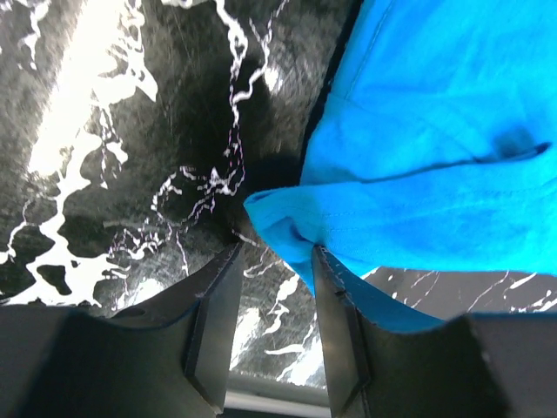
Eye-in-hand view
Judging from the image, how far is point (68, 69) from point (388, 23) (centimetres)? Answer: 10.4
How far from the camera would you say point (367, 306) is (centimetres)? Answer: 8.3
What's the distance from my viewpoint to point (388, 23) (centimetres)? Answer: 11.1
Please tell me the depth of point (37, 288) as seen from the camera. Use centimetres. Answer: 13.8
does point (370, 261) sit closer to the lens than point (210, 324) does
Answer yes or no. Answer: no
